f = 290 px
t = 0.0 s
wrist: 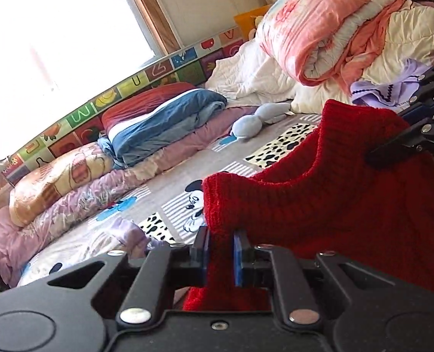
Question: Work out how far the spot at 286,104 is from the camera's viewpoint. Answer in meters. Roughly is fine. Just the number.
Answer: 1.10

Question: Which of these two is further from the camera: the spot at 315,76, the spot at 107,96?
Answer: spot at 107,96

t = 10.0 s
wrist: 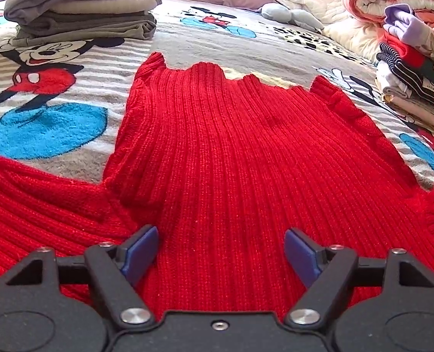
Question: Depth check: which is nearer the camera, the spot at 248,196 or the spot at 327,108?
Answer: spot at 248,196

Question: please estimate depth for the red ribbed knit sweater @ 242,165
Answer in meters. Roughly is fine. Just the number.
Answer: 0.20

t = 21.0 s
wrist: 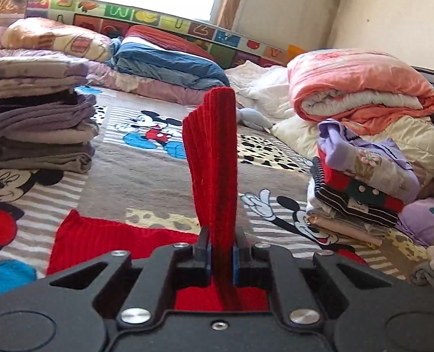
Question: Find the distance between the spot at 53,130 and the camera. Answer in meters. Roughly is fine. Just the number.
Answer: 0.46

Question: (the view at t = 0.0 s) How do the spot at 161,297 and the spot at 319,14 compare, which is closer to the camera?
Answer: spot at 161,297

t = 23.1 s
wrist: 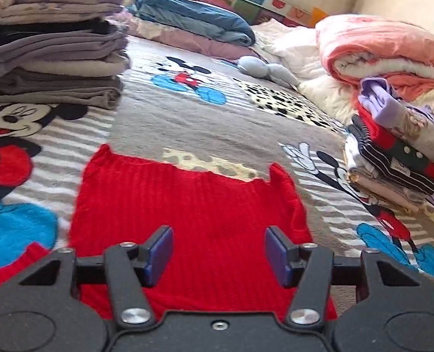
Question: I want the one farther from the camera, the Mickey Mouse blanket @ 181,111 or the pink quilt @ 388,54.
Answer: pink quilt

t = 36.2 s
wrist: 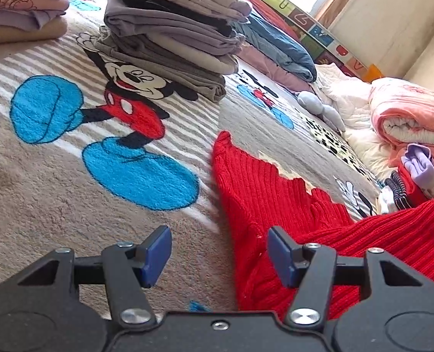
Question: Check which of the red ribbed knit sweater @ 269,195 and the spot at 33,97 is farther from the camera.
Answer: red ribbed knit sweater @ 269,195

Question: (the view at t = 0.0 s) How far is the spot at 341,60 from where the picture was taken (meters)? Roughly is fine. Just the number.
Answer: 0.83

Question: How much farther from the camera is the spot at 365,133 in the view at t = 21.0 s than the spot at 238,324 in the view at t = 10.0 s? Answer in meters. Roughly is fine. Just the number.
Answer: 0.80

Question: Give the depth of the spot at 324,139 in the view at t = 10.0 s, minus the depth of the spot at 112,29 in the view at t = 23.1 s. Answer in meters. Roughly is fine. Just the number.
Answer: -0.16

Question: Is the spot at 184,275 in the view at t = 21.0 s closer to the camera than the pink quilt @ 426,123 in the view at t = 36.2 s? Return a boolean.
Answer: true

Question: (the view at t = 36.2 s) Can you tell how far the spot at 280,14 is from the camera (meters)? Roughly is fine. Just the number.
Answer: 1.48

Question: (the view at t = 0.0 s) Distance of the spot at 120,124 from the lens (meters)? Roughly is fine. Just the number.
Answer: 1.30

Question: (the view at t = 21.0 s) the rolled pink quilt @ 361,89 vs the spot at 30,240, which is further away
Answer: rolled pink quilt @ 361,89

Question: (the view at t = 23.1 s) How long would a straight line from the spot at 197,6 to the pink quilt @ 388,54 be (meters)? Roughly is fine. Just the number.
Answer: 0.82

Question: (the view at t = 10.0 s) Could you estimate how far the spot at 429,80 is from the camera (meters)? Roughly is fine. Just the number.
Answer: 0.42

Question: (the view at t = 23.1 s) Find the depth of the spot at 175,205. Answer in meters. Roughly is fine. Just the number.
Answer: 0.29

